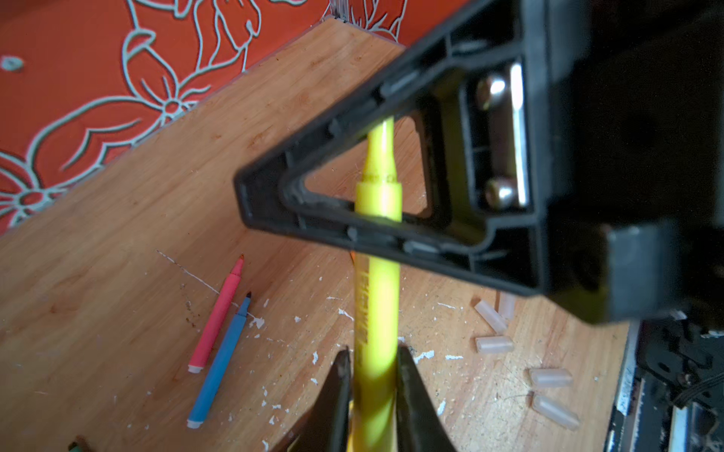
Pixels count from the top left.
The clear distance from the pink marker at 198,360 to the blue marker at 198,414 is 1.0cm.
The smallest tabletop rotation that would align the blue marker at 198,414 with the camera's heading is 16 deg.
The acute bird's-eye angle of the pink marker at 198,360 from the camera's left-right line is 79 deg.
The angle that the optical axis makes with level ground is 63 deg.
